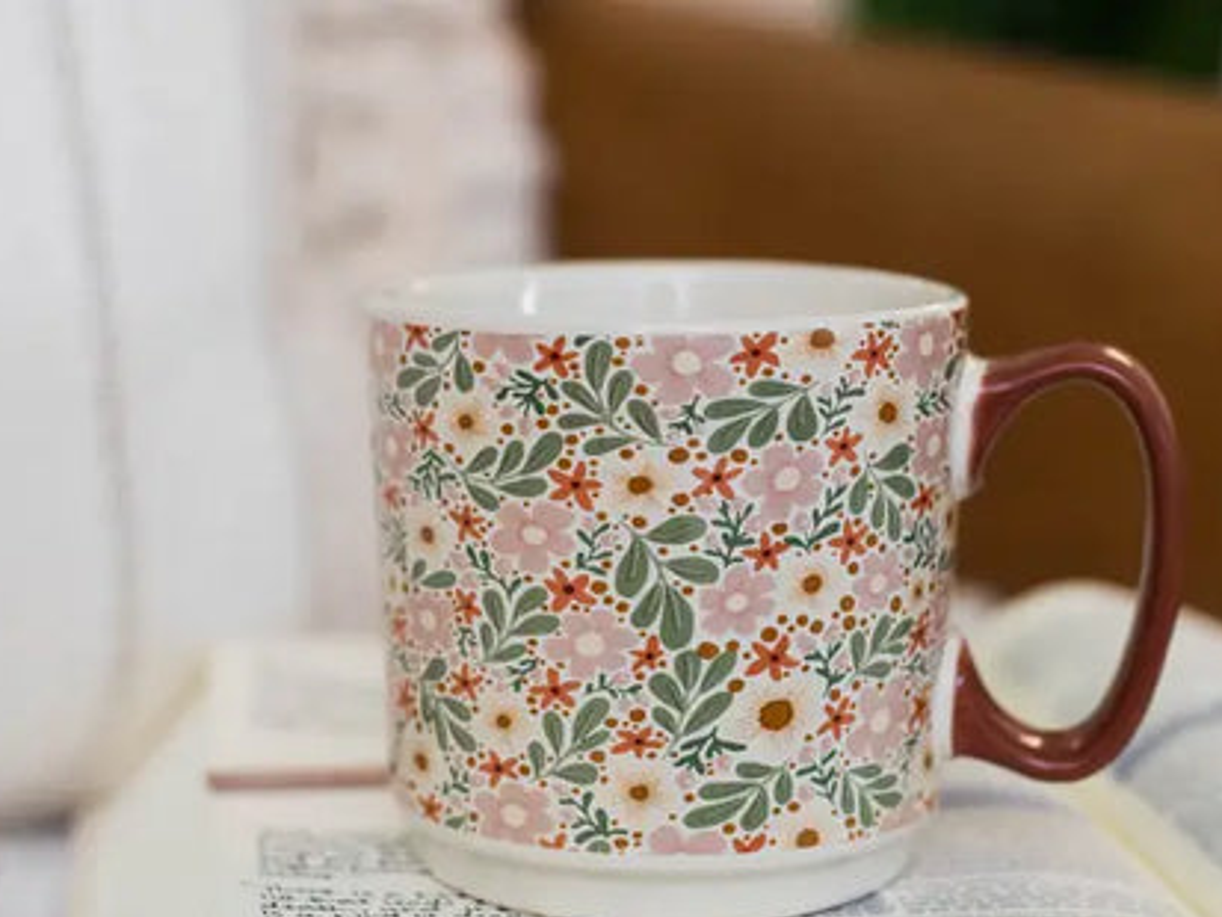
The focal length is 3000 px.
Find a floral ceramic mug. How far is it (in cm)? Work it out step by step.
Position in the image: (702, 578)
Edges: (389, 631), (1176, 495)
Size in pixels = √((1176 - 389)² + (631 - 495)²) = 799 px
True size ≈ 11.7 cm
Distance from the camera = focal length · true size / size in pixels = 3000 · 11.7 / 799 = 43.9 cm
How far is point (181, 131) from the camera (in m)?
0.559
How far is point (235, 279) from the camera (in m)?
0.582
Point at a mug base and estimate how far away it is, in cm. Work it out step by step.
Position in the image: (661, 882)
Edges: (430, 871), (886, 882)
Size in pixels = √((886 - 430)² + (882 - 871)²) = 456 px
True size ≈ 6.8 cm
Distance from the camera = focal length · true size / size in pixels = 3000 · 6.8 / 456 = 44.7 cm
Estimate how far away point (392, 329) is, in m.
0.447
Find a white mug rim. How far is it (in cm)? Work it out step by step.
Position in the image: (673, 282)
Edges: (365, 300), (963, 294)
Size in pixels = √((963 - 365)² + (300 - 294)²) = 598 px
True size ≈ 9.8 cm
Distance from the camera = focal length · true size / size in pixels = 3000 · 9.8 / 598 = 49.2 cm
